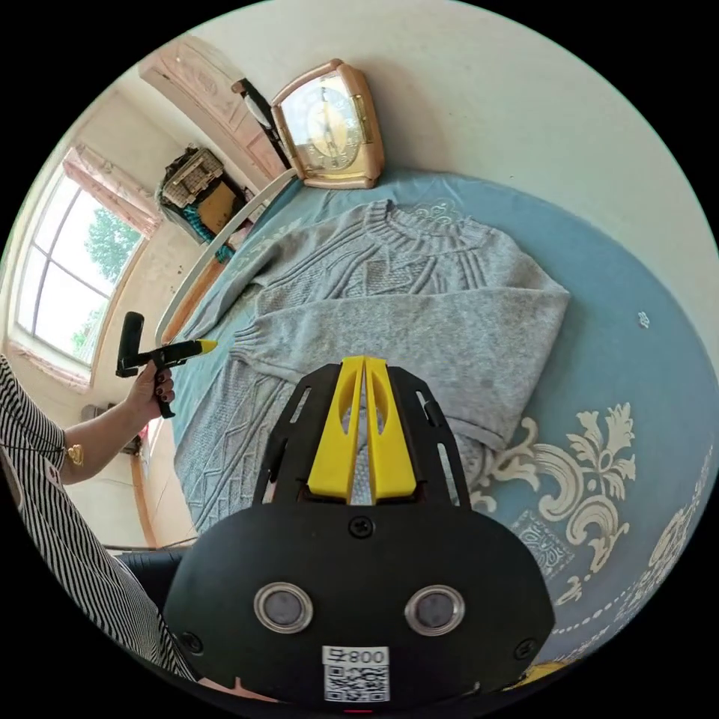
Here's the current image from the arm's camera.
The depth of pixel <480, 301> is 20.4 cm.
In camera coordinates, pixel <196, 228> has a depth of 127.3 cm.
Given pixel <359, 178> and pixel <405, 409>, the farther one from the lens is pixel <359, 178>.
